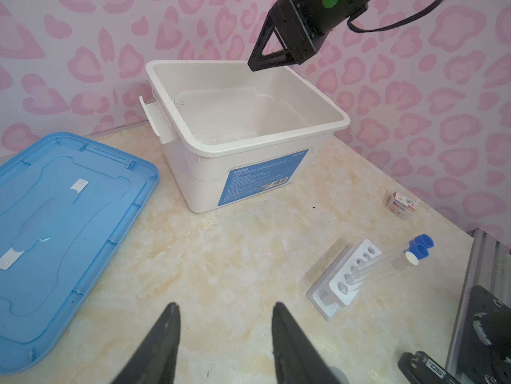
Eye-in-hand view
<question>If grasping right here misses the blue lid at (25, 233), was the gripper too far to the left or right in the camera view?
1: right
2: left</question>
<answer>1</answer>
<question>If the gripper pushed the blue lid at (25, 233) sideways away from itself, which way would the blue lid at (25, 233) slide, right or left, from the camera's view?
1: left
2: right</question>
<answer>1</answer>
